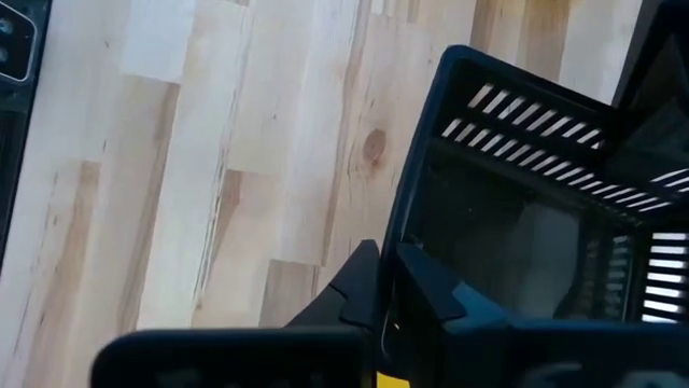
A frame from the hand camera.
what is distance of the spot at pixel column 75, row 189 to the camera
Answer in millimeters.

roughly 240 mm

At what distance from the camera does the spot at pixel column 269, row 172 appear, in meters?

roughly 0.258 m

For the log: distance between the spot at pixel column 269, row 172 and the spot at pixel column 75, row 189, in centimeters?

roughly 13.2 cm

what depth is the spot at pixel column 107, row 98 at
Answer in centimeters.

roughly 23.9 cm

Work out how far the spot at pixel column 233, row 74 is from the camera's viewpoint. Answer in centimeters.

roughly 25.0 cm

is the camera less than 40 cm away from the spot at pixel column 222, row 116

yes

